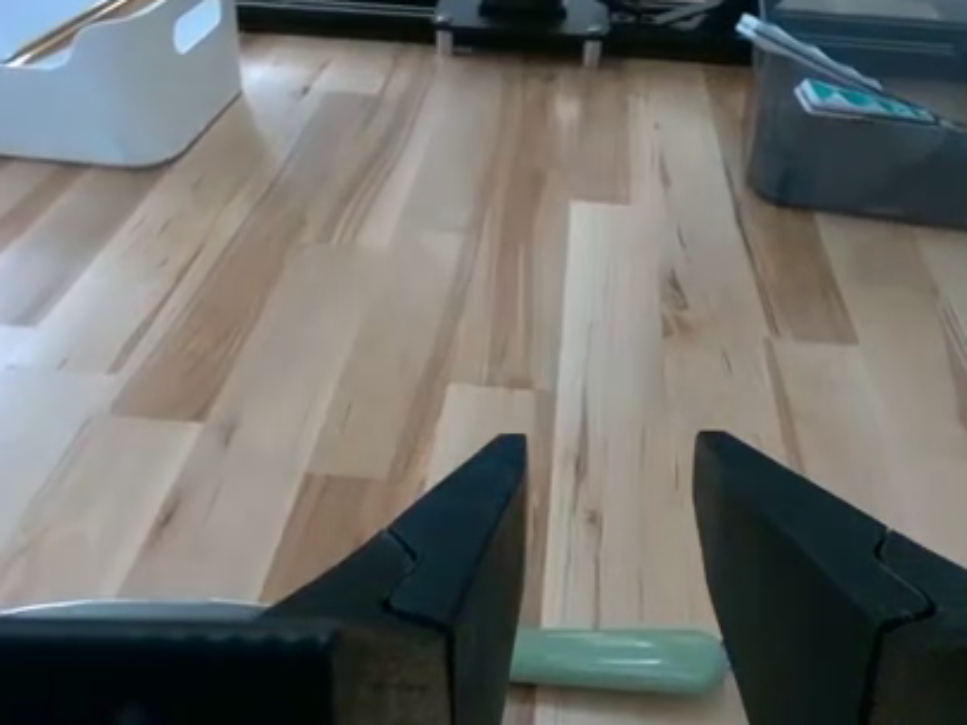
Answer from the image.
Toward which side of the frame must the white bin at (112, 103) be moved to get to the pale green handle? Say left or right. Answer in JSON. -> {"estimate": "right"}
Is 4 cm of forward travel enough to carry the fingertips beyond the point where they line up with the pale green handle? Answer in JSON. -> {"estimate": false}
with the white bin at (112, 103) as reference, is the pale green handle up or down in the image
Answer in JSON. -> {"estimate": "down"}
